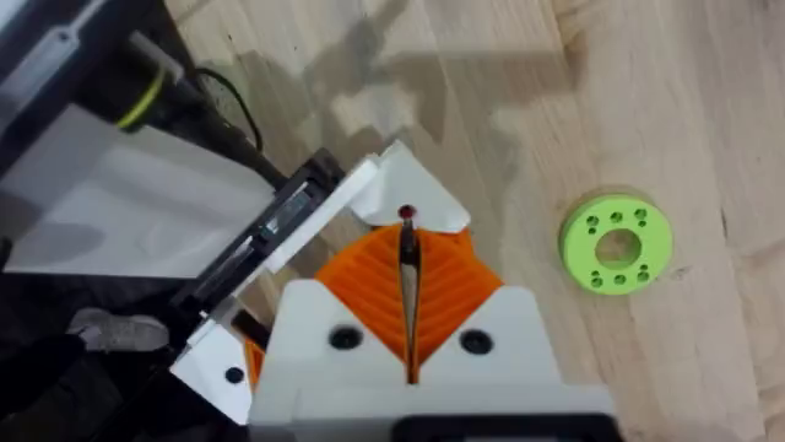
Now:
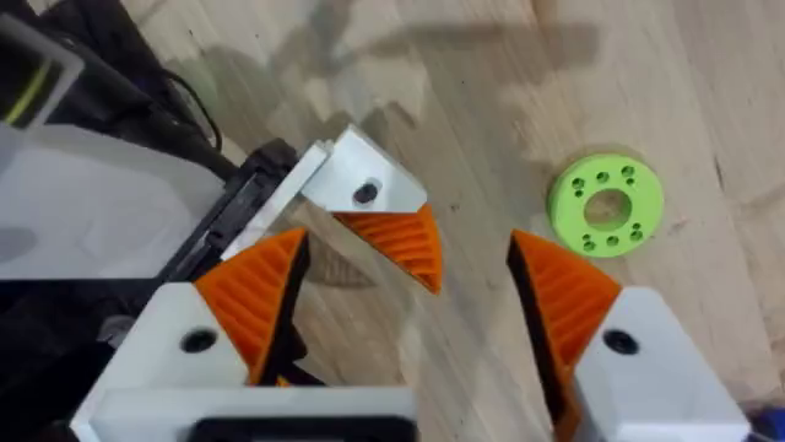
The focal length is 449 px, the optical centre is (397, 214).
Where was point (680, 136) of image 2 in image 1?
[691, 185]
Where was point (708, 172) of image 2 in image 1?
[714, 222]
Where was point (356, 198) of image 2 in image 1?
[401, 213]
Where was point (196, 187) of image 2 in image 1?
[249, 192]
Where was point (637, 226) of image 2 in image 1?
[644, 267]
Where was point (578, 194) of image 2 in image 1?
[591, 231]
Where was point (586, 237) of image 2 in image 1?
[595, 273]
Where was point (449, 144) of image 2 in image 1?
[470, 170]
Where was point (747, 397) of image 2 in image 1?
out of view
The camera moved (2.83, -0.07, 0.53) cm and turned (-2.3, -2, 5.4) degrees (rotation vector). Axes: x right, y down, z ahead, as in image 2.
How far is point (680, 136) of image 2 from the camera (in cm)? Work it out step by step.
Same point in image 1: (691, 185)
Lens distortion: small
Corrected for the turn = (691, 185) rotated by (2.3, 2, -5.4) degrees = (710, 137)
Shift in x = 710 − 680 = 30 px
Pixels from centre = 710 − 397 = 313 px
Depth = (focal length × move right − pixels from centre × move ahead) ÷ shift = (449 × 2.83 − 313 × 0.53) ÷ 30 = (1270.67 − 165.89) ÷ 30 = 1104.78 ÷ 30 = 36.8 cm
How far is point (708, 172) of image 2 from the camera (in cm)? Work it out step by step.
Same point in image 1: (714, 222)
Lens distortion: small
Corrected for the turn = (714, 222) rotated by (2.3, 2, -5.4) degrees = (737, 173)
Shift in x = 737 − 708 = 29 px
Pixels from centre = 737 − 397 = 340 px
Depth = (focal length × move right − pixels from centre × move ahead) ÷ shift = (449 × 2.83 − 340 × 0.53) ÷ 29 = (1270.67 − 180.2) ÷ 29 = 1090.47 ÷ 29 = 37.6 cm
